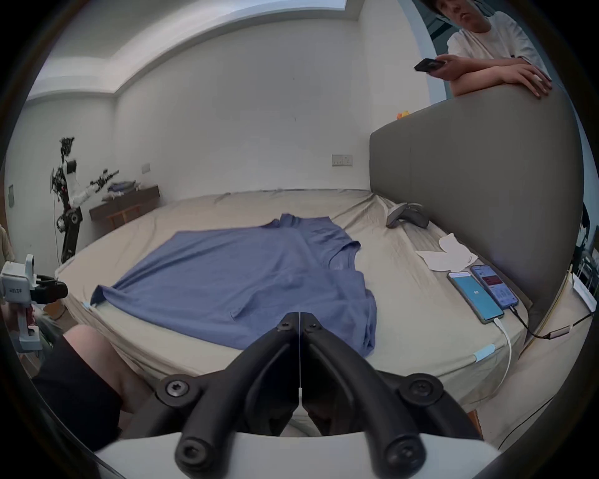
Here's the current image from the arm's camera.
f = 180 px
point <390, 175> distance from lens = 96 centimeters.
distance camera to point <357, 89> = 110 centimeters.
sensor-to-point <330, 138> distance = 131 centimeters.
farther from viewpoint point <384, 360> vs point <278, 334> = Point <384, 360>.
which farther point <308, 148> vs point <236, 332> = Point <308, 148>.
